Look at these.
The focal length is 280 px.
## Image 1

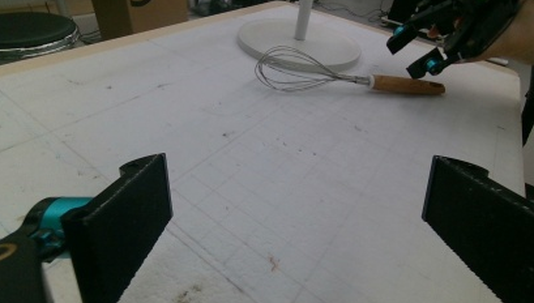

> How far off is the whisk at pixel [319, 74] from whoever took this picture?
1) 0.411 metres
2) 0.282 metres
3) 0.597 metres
1
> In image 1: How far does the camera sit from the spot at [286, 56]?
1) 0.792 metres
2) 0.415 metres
2
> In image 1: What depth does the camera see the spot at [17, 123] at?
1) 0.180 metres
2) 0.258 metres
2
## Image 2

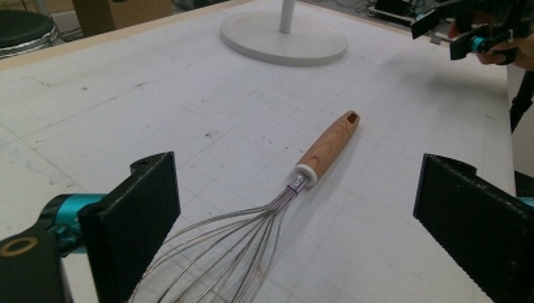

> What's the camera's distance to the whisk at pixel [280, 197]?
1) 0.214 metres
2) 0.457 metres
1
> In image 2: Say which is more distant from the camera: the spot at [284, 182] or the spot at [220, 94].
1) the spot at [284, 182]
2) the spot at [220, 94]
2
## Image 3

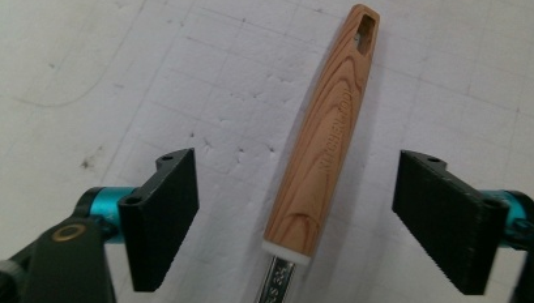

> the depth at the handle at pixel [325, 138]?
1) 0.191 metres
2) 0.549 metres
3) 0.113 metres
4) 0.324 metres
3
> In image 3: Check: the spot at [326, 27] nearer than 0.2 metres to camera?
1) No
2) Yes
2
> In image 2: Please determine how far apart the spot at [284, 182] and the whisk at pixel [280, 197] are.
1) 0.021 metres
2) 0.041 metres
1
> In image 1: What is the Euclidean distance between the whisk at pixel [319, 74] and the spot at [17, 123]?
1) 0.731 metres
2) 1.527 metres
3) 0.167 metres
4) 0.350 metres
4
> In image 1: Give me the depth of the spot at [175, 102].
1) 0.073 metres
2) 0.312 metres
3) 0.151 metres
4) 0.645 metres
2
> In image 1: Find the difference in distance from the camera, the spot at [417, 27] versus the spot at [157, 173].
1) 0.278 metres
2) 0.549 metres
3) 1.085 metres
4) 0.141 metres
1
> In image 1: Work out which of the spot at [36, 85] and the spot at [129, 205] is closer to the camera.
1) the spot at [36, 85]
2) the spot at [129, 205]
2
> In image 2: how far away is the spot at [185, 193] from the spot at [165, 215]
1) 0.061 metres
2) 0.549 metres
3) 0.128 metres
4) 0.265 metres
3
